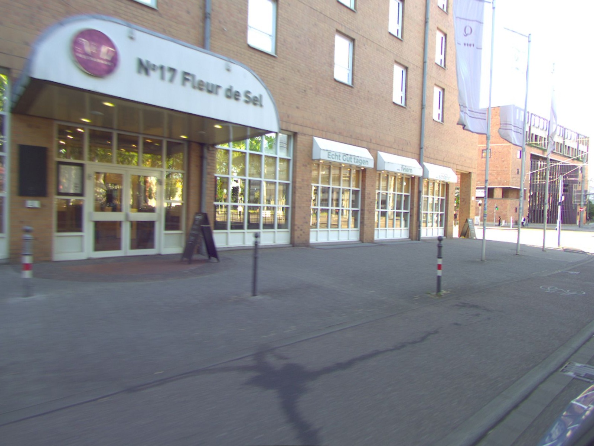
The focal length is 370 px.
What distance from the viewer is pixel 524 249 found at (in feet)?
51.3

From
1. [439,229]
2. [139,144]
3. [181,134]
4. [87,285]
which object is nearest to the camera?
[87,285]

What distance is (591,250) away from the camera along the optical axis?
57.5ft

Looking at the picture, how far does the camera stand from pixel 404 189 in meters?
17.4

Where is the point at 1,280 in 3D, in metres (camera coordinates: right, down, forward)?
(-4.84, 0.90, 5.92)

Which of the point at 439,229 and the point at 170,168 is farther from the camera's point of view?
the point at 439,229

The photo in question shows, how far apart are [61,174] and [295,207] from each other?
684 centimetres

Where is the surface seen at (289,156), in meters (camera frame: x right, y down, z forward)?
(-0.24, -2.16, 12.39)

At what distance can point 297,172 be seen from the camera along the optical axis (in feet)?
40.9

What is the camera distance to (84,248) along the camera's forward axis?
8332 millimetres

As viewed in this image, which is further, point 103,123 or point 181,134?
point 181,134

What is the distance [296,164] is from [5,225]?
26.3ft

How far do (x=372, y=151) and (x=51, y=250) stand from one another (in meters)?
11.7

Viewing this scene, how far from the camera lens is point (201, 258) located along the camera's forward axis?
29.8 feet

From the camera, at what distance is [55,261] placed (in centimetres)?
782

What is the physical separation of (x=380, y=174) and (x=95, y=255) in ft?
38.2

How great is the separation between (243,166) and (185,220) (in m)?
2.54

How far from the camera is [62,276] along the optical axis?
644 cm

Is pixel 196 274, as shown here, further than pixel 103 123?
No

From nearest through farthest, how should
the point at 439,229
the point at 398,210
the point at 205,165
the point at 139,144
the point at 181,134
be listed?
1. the point at 181,134
2. the point at 205,165
3. the point at 139,144
4. the point at 398,210
5. the point at 439,229

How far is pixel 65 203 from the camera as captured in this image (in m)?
9.46

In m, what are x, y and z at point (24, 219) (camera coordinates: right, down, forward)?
(-5.55, -0.07, 7.35)

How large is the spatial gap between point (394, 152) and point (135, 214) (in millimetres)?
11331
